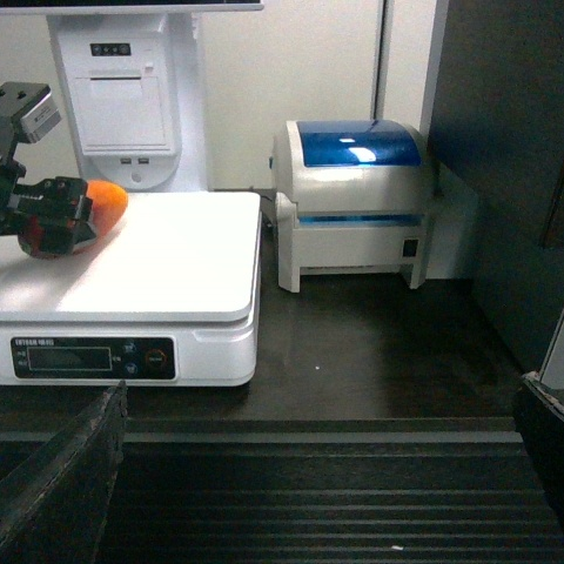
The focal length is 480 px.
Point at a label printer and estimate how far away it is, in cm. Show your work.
Pixel: (354, 181)
Edges: (275, 207), (428, 202)
Size in the image = √((428 - 275)² + (207 - 202)²) = 153 px
Real size ≈ 16.4 cm
Depth = focal length · real size / size in the image = 480 · 16.4 / 153 = 51.5 cm
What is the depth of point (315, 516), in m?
0.434
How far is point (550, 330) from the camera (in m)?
0.382
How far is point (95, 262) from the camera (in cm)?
43.4
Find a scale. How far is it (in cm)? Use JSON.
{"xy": [138, 334], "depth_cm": 37.0}
